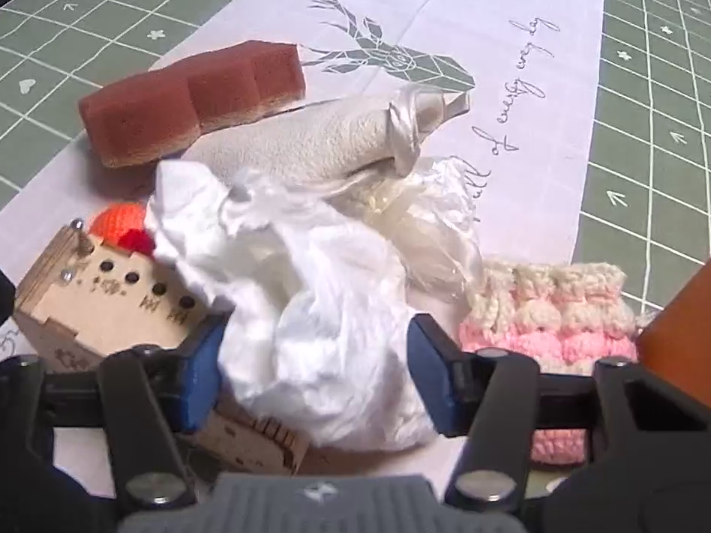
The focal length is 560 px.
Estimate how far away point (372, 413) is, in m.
0.14
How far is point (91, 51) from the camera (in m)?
0.39
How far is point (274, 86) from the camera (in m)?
0.30
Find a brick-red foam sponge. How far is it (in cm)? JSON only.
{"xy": [141, 118], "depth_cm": 26.9}
